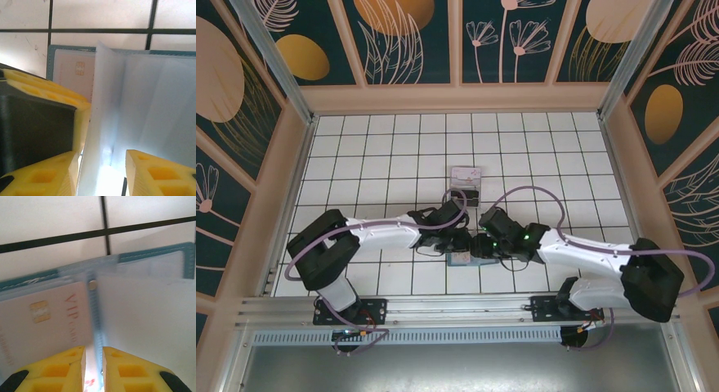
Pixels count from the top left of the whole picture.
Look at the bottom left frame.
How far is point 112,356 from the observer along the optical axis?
3.00 inches

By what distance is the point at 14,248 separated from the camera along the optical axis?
0.08 meters

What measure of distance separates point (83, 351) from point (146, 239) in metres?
0.09

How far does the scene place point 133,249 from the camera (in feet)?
0.39

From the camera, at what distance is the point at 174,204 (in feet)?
0.42

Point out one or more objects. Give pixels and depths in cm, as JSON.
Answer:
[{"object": "card holder", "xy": [147, 253], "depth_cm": 12.5}, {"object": "worktop", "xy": [23, 220], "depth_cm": 7.8}, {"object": "pale card", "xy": [35, 326], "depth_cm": 8.6}]

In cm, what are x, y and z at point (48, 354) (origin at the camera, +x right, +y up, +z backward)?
(-2.9, -3.6, -9.4)

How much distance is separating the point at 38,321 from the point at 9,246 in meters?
0.04

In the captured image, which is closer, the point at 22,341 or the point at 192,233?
the point at 22,341

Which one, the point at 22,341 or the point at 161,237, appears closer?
the point at 22,341

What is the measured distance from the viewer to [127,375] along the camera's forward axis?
7.2cm

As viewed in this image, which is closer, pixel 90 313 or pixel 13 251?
pixel 13 251

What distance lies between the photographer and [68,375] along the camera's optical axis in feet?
0.20

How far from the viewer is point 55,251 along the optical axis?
90 mm

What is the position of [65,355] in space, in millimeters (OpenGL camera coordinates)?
(-15, -30, -76)

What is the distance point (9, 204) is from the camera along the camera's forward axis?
7.3 centimetres

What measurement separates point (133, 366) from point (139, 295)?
1.39 inches

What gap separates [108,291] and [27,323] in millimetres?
49
